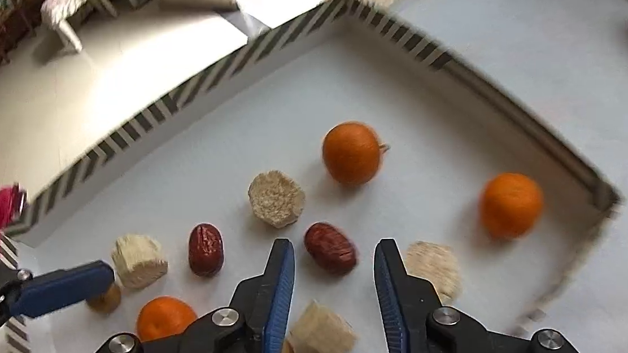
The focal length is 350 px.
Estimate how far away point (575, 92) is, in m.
0.194
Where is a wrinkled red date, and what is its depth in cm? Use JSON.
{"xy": [204, 247], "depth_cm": 16.3}
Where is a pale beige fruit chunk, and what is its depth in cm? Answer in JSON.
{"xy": [276, 199], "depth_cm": 16.9}
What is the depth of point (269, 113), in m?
0.225
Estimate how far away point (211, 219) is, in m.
0.191
